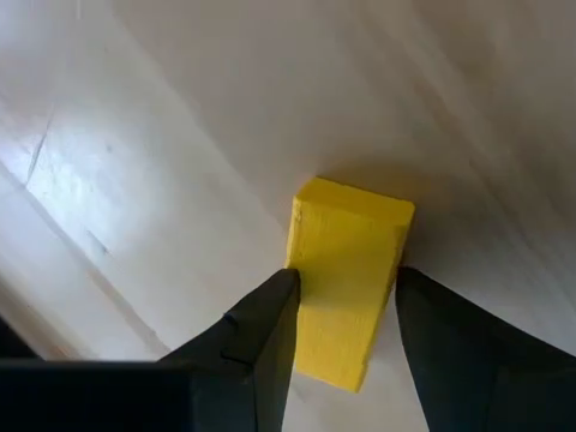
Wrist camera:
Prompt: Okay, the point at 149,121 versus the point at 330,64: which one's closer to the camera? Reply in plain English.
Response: Of the point at 149,121 and the point at 330,64, the shallower in depth is the point at 330,64.

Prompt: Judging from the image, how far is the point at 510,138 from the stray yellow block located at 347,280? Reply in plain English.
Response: distance from the point at 510,138 to the stray yellow block located at 347,280 is roughly 2.0 in

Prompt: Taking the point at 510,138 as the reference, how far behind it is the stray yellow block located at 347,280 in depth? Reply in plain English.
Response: In this image, the stray yellow block located at 347,280 is behind the point at 510,138 by roughly 0.9 in.

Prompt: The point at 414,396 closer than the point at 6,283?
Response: Yes

